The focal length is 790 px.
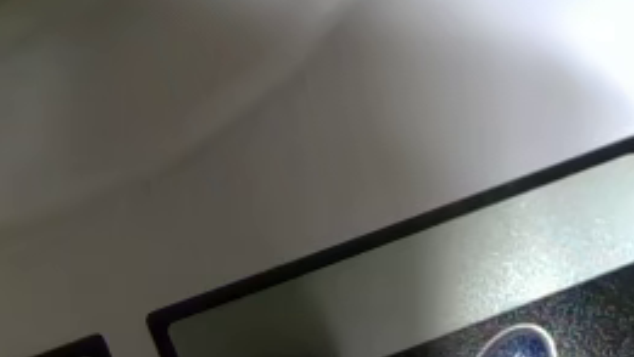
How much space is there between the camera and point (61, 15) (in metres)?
0.093

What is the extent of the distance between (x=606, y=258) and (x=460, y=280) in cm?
1.9

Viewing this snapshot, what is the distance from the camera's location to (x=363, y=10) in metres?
0.095

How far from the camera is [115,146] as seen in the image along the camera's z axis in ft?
0.302

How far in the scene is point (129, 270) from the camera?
3.67 inches

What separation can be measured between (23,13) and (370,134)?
1.72 inches

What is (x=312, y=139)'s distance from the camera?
0.311 feet

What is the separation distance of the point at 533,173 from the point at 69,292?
0.058m

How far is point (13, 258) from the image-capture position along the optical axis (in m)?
0.091

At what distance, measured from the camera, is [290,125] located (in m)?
0.094

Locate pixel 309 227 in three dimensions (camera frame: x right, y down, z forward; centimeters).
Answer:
(-0.1, 0.6, 9.5)

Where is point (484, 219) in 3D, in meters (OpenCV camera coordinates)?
(0.021, 0.005, 0.097)

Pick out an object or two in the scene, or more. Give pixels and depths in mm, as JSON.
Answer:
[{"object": "scale", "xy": [499, 74], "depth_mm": 97}]

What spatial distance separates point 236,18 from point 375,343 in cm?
4.3

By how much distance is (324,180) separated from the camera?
9.5cm
